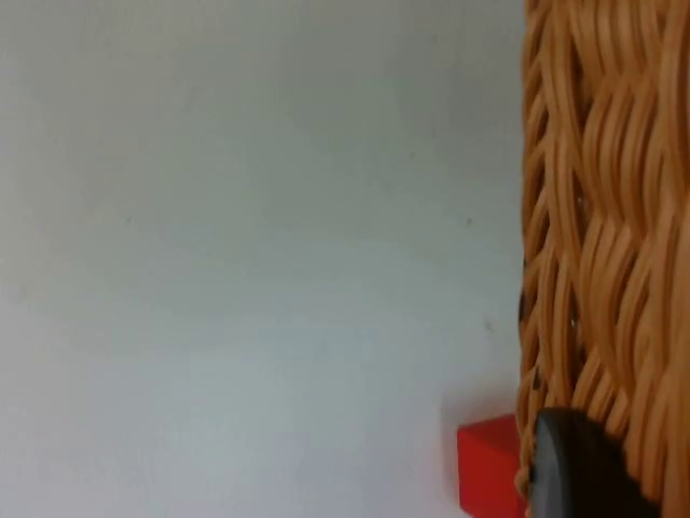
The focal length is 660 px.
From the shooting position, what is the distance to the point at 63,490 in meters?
0.277

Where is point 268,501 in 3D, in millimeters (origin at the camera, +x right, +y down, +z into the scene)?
(-38, 110, 319)

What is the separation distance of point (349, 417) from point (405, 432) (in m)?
0.036

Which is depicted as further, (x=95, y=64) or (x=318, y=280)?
(x=318, y=280)

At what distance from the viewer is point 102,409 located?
0.282 metres

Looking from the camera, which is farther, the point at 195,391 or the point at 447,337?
the point at 447,337

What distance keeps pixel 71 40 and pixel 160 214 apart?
0.076m

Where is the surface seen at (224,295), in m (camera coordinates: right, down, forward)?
(-0.057, 0.011, 0.301)

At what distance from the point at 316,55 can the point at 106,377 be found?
0.173 metres

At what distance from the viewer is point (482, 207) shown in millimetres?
361

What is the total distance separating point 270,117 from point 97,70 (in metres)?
0.074

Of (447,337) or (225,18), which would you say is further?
(447,337)

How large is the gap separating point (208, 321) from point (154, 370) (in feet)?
0.102

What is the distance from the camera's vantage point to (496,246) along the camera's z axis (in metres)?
0.367

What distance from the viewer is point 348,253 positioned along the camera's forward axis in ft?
1.074

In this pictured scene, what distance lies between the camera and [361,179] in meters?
0.328

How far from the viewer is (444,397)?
1.182 ft

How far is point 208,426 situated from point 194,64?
16.1 cm

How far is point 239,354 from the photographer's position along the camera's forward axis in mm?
306

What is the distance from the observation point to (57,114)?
0.875 ft

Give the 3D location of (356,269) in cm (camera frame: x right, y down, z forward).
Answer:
(0.4, -0.1, 33.0)
